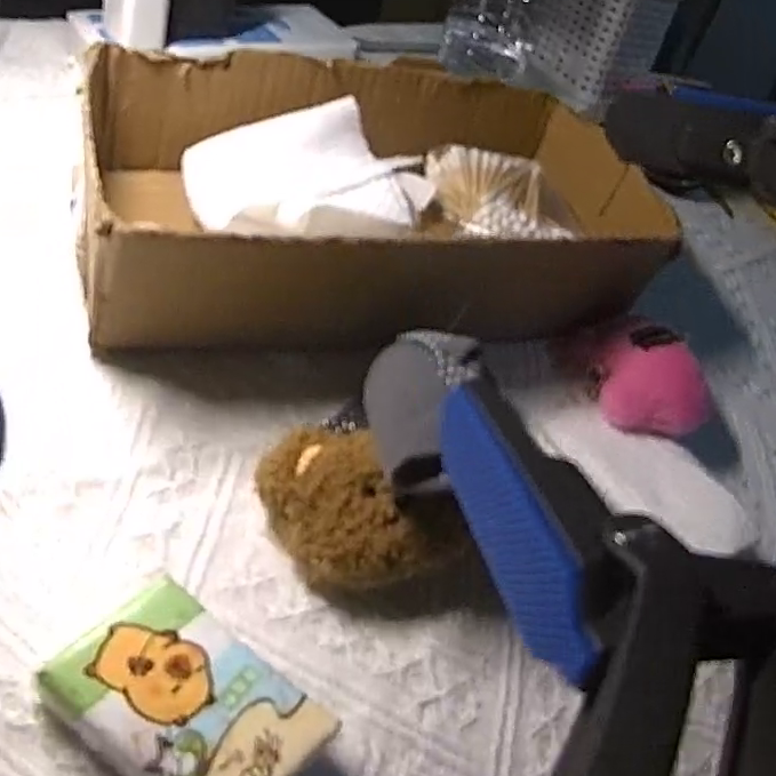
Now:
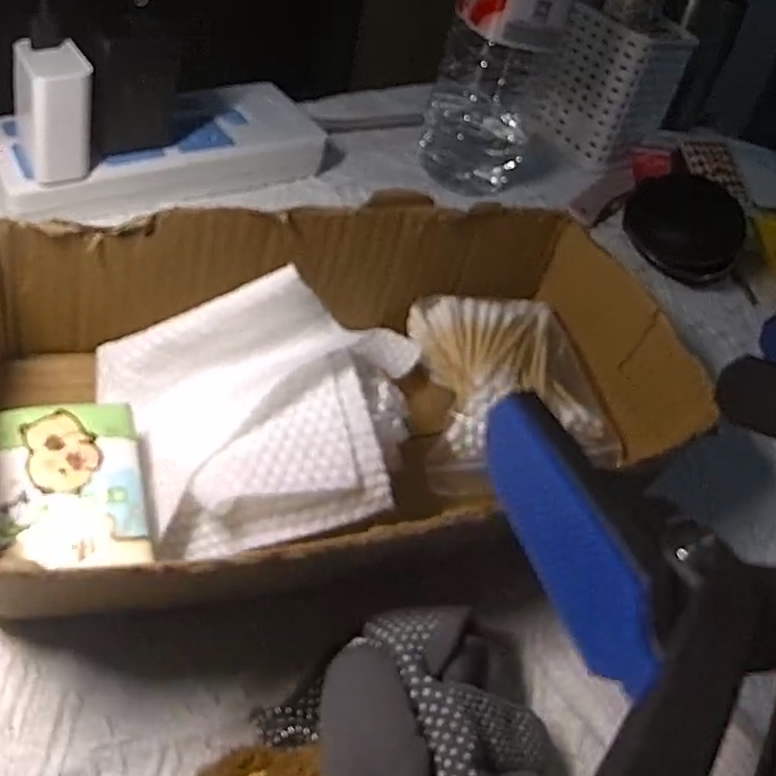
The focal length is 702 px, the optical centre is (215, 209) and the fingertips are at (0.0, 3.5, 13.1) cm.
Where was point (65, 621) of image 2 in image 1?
[149, 352]
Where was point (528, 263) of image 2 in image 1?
[524, 132]
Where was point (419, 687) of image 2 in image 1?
[445, 367]
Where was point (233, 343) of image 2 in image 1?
[292, 143]
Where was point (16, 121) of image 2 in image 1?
[103, 9]
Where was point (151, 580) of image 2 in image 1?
[241, 252]
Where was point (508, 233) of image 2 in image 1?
[506, 103]
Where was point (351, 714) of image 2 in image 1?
[393, 380]
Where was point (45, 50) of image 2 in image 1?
out of view
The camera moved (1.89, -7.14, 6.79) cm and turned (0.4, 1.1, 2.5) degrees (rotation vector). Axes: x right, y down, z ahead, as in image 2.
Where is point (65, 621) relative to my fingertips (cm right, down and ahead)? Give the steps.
Match in image 1: (149, 352)
Lens distortion: too large to triangulate
Estimated depth ≈ 18.7 cm
Right of the camera ≈ -4.6 cm
Down from the camera ≈ 12.8 cm
From the fingertips = (right, down, depth) - fingertips = (-4.6, 12.8, 18.7) - (0.0, 3.5, 13.1) = (-4.6, 9.3, 5.6) cm
Would the fingertips close on that exact spot? no
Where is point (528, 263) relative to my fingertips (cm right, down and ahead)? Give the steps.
Match in image 1: (524, 132)
Lens distortion: too large to triangulate
Estimated depth ≈ 30.2 cm
Right of the camera ≈ 14.5 cm
Down from the camera ≈ 2.5 cm
From the fingertips = (right, down, depth) - fingertips = (14.5, 2.5, 30.2) - (0.0, 3.5, 13.1) = (14.5, -1.0, 17.1) cm
Would the fingertips close on that exact spot? no
